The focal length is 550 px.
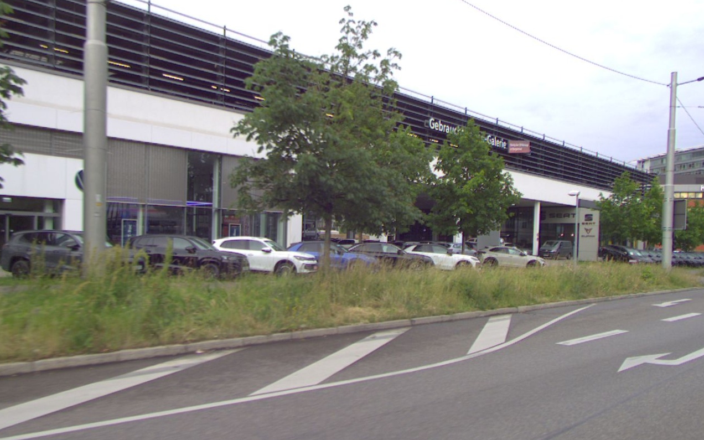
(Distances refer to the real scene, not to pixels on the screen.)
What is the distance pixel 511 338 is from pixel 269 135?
6.04 metres

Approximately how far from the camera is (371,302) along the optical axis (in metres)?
12.9

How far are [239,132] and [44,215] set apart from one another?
16164 mm

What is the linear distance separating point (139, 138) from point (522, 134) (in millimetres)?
42412

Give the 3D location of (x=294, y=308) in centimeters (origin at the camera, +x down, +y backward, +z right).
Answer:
(171, -1089, -115)

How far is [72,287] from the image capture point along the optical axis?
8.53 m

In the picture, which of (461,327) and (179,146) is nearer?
(461,327)

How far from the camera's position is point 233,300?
424 inches

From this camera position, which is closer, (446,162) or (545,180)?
(446,162)

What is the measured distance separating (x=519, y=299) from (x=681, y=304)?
649 centimetres

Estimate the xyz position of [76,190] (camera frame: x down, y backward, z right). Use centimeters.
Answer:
(-134, -2404, -1263)

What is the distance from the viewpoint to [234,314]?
9.37 meters

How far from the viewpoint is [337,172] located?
12010mm

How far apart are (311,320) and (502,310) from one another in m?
6.94

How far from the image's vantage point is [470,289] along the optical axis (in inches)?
607

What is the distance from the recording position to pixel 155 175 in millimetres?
27528

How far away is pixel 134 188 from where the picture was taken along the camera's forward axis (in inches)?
1046

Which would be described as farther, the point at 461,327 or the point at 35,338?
the point at 461,327

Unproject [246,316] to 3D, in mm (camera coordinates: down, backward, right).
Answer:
(1672, -9682, -1914)

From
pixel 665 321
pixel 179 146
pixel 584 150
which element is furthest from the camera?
pixel 584 150

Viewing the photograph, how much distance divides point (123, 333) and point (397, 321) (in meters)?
5.95

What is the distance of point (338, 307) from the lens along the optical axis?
11890 mm

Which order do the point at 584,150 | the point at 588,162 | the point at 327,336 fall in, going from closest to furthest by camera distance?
the point at 327,336 → the point at 584,150 → the point at 588,162
